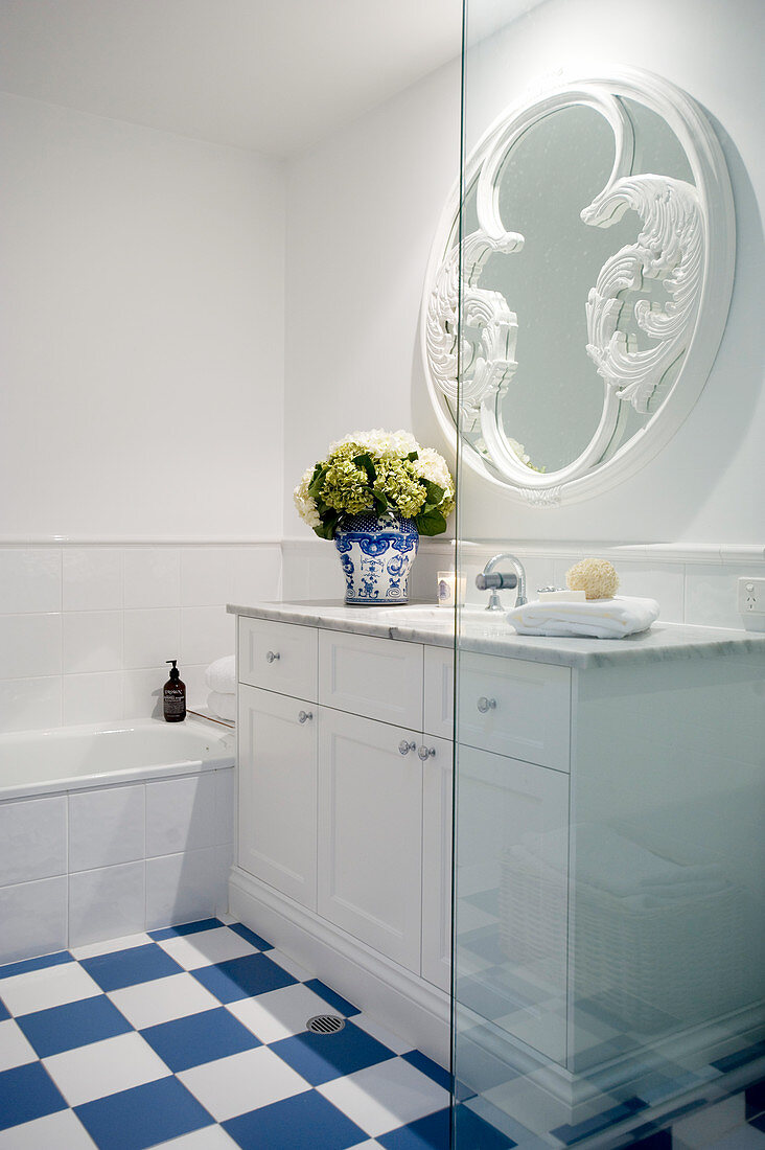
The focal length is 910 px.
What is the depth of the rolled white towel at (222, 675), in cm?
289.6
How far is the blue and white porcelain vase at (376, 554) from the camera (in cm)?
245.7
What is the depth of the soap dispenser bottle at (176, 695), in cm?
306.8
